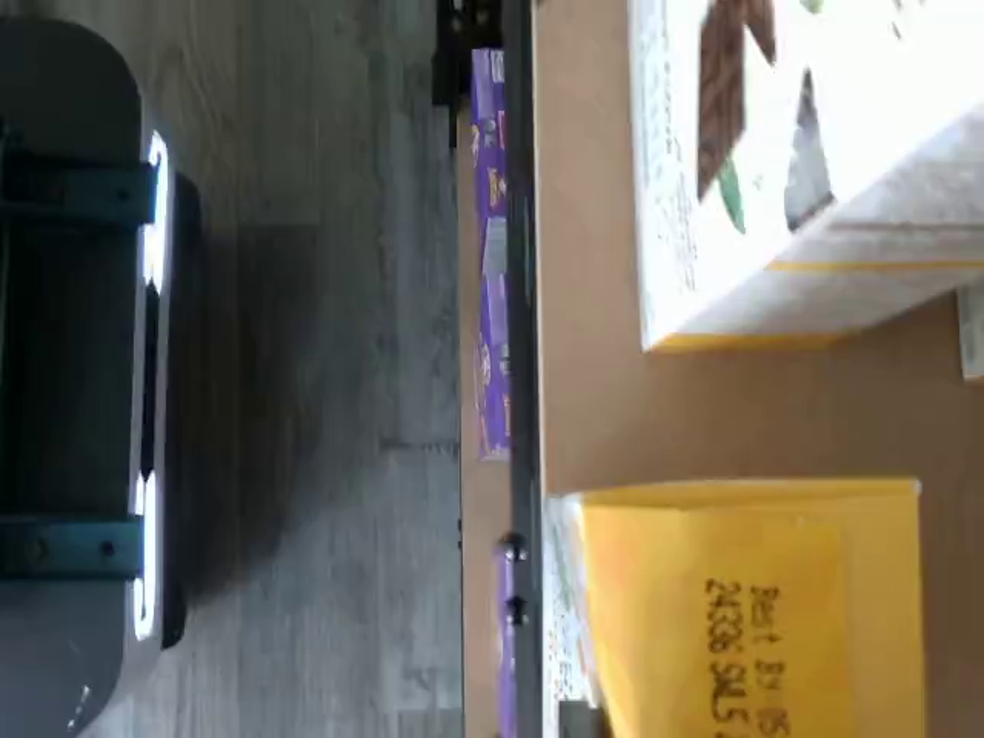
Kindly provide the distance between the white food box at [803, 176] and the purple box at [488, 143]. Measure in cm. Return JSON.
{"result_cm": 61.8}
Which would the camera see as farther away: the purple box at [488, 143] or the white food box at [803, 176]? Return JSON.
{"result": "purple box"}
